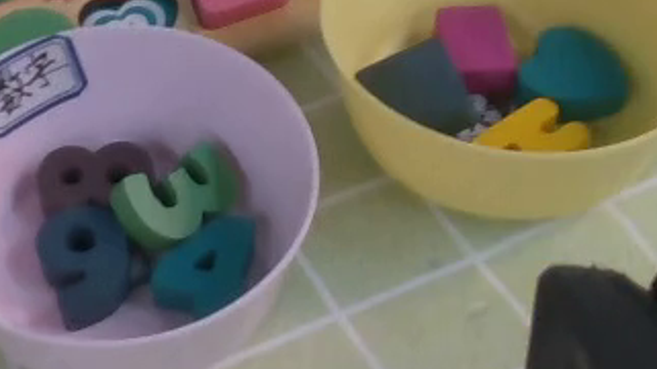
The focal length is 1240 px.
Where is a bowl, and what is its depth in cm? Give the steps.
Pixel: (158, 89)
Edge pixels: (26, 368), (182, 34)
Size in pixels = √((182 − 26)² + (368 − 34)²) = 369 px
Real size ≈ 11.5 cm
Depth = focal length × real size / size in pixels = 1240 × 11.5 / 369 = 38.6 cm
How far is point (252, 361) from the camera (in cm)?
36.3
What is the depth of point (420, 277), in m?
0.379
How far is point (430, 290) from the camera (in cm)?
37.6
